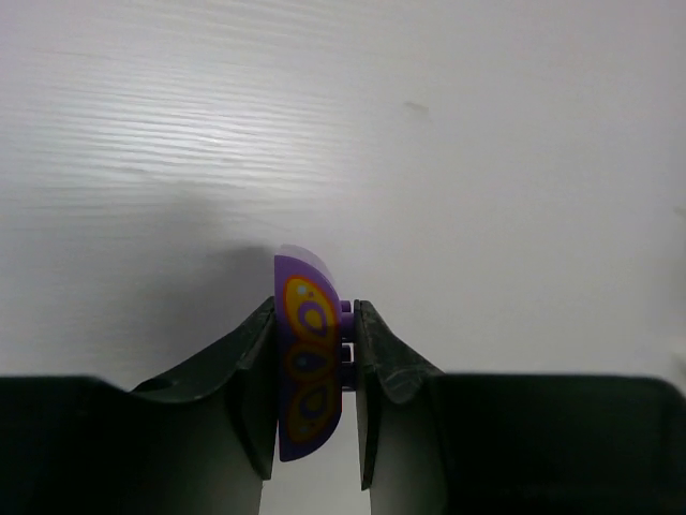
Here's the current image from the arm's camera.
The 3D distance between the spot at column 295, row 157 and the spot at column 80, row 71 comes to eighty-five millimetres.
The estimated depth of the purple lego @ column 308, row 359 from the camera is one hundred twenty-five millimetres.
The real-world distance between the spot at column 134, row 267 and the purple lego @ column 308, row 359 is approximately eighty-seven millimetres.
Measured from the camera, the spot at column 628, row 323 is two hundred seventy-four millimetres away.
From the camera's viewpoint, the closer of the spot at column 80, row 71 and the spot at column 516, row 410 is the spot at column 516, row 410.
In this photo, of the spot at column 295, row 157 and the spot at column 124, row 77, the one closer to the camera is the spot at column 124, row 77.
